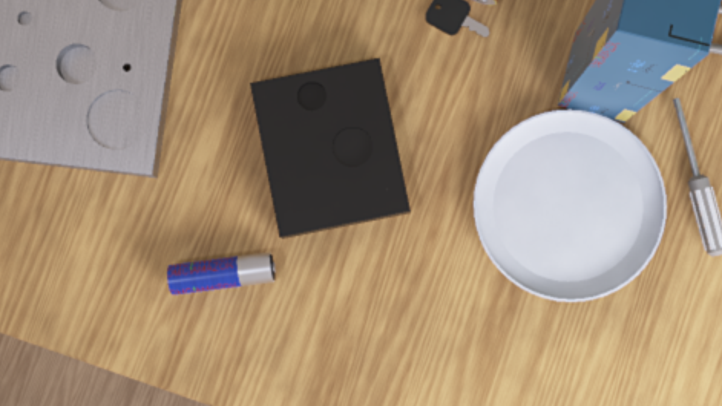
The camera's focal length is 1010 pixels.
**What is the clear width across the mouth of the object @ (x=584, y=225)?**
12.9 cm

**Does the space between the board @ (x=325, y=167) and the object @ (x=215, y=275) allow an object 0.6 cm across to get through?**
Yes

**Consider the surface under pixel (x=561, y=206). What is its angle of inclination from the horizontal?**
0 deg

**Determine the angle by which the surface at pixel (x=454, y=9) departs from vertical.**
90 deg

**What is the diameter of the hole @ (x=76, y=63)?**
2.8 cm

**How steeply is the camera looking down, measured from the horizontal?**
84 deg

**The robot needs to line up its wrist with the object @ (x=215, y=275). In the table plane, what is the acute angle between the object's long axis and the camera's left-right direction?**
7 deg

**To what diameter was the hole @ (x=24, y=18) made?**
1.0 cm

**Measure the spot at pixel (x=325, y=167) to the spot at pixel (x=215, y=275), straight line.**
10.4 cm

